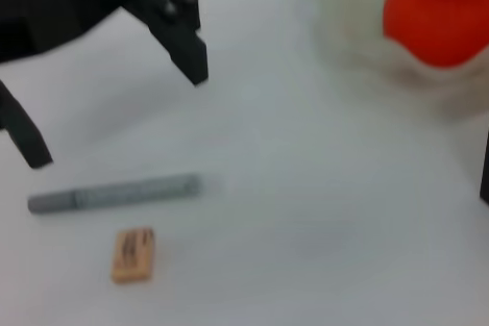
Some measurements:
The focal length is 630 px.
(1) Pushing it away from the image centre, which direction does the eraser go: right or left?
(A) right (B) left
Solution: (B) left
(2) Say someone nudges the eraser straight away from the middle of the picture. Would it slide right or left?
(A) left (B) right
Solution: (A) left
